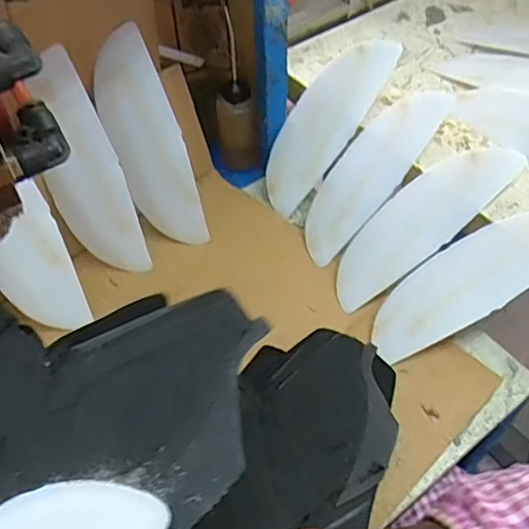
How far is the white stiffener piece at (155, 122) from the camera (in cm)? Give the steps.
Endpoints: (113, 31), (198, 245)
True size: about 22.9 cm
Size in the image = sqrt((198 - 113)^2 + (245 - 31)^2) = 230 px
Focal length: about 570 px
Distance from the camera = focal length * true size / size in the image = 570 * 22.9 / 230 = 56.8 cm
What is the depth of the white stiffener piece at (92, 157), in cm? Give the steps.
Endpoints: (46, 49), (126, 270)
True size: about 22.4 cm
Size in the image = sqrt((126 - 46)^2 + (270 - 49)^2) = 235 px
Distance from the camera = focal length * true size / size in the image = 570 * 22.4 / 235 = 54.3 cm
